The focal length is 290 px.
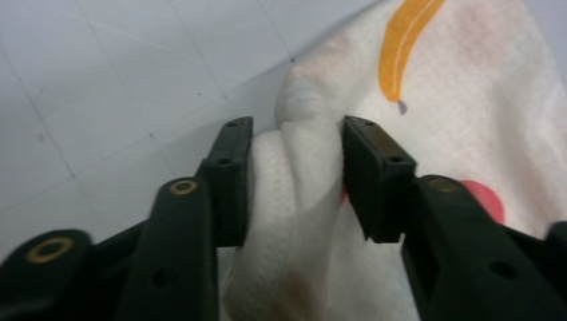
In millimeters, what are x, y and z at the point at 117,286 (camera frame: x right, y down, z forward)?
(-35, 26, 60)

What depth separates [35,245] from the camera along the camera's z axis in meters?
0.054

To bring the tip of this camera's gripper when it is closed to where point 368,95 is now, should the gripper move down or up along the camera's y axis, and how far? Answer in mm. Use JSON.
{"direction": "up", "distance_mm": 18}

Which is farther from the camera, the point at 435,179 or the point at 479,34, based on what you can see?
the point at 479,34

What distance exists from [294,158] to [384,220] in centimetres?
2.9

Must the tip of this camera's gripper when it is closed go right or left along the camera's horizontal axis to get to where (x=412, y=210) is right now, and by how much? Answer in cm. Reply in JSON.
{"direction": "right", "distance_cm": 2.8}

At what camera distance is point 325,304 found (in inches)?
3.60

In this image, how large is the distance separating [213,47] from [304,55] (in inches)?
1.36

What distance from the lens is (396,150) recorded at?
0.078 metres

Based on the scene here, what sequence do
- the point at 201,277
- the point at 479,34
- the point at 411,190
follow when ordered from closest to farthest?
the point at 201,277
the point at 411,190
the point at 479,34

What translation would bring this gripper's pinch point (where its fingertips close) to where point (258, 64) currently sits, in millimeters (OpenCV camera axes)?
(-14, -32, 3)

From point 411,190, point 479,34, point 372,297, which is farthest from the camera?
point 479,34

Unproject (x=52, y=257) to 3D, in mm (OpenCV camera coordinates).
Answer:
(-42, 17, 52)

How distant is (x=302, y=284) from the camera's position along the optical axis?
7.8 cm

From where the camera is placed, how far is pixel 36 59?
10.3 centimetres

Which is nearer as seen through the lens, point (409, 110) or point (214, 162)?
point (214, 162)

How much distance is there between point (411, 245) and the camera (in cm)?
7.2

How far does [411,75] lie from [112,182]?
116mm

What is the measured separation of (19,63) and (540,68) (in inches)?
7.90

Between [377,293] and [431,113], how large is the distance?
0.219 ft

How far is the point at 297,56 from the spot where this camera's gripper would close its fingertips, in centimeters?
3.6

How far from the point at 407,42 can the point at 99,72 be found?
11.8cm

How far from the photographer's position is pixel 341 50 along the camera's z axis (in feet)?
0.324

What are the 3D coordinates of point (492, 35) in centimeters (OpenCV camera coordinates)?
(8.6, -5.2, 11.9)

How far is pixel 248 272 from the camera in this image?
0.240 ft

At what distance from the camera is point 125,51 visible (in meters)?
0.106

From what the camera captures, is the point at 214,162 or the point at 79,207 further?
the point at 79,207
